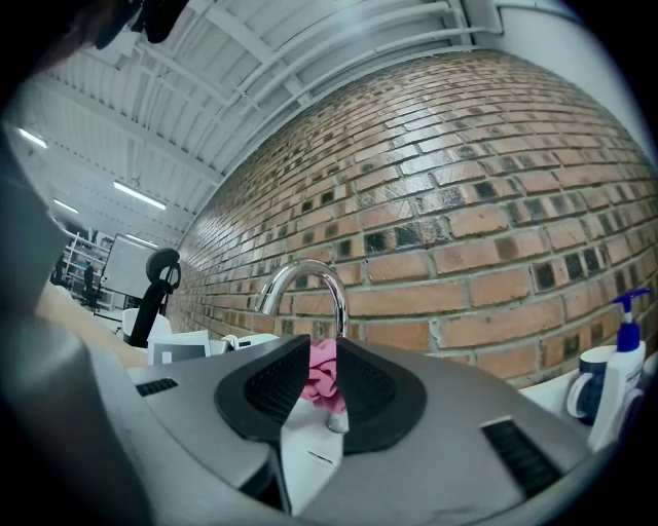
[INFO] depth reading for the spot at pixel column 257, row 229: 63 cm
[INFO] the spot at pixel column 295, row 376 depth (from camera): 9 cm
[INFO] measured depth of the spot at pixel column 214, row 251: 92 cm
